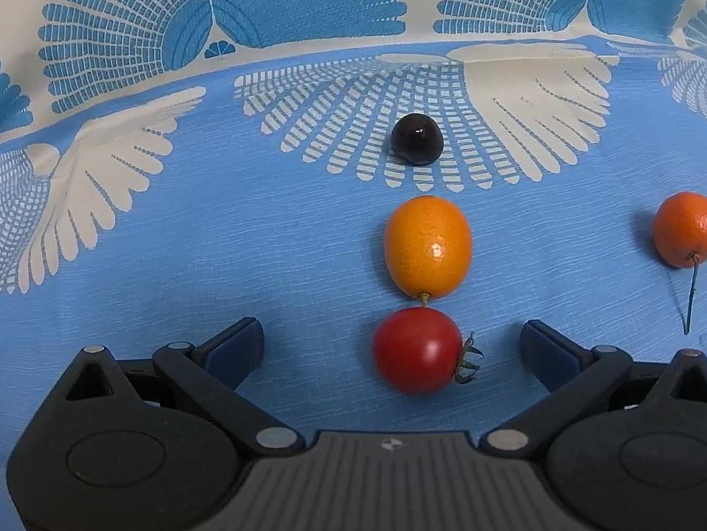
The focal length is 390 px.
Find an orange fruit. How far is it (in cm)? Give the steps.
Pixel: (427, 234)
Edges: (421, 195), (435, 298)
Size in pixels = √((435 − 421)² + (298 − 195)²) = 104 px
True size ≈ 4.0 cm
Distance from the camera = focal length × true size / size in pixels = 390 × 4.0 / 104 = 15.0 cm
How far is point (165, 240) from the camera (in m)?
0.173
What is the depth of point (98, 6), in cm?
17.2
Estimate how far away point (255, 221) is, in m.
0.179
